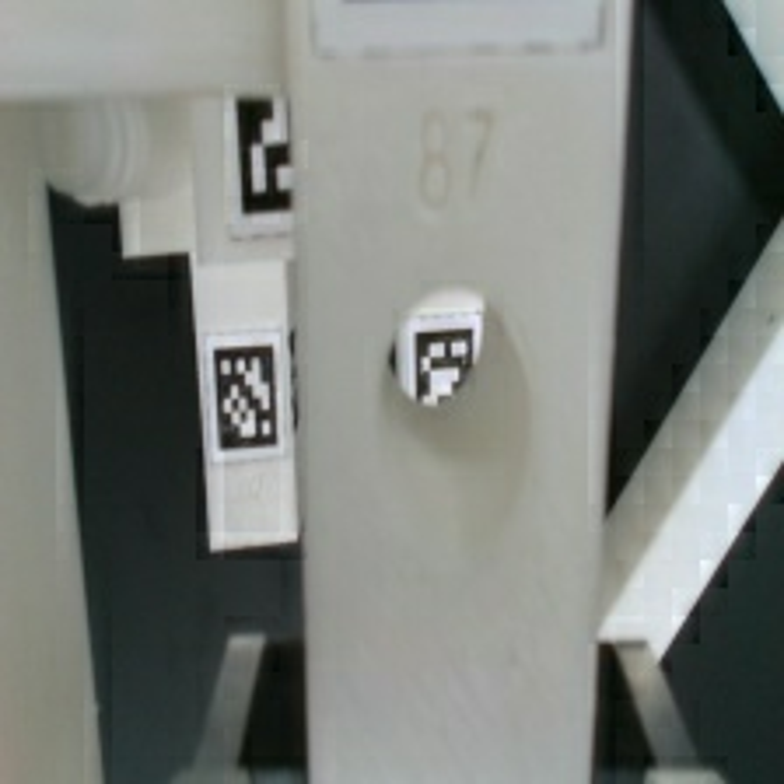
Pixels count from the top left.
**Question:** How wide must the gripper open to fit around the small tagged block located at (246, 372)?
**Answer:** about 2.6 cm

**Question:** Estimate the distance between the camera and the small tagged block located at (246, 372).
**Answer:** about 18.6 cm

